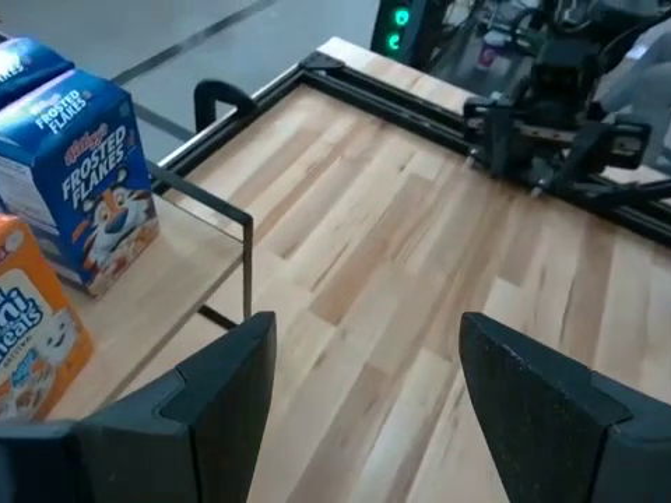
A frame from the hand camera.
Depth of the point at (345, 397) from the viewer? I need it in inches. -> 17.3 in
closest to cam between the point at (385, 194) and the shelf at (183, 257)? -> The shelf at (183, 257)
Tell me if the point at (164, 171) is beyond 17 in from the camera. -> No
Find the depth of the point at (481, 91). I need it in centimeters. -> 212.8 cm
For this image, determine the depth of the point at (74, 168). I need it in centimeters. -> 23.8 cm
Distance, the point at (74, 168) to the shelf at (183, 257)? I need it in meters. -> 0.111 m
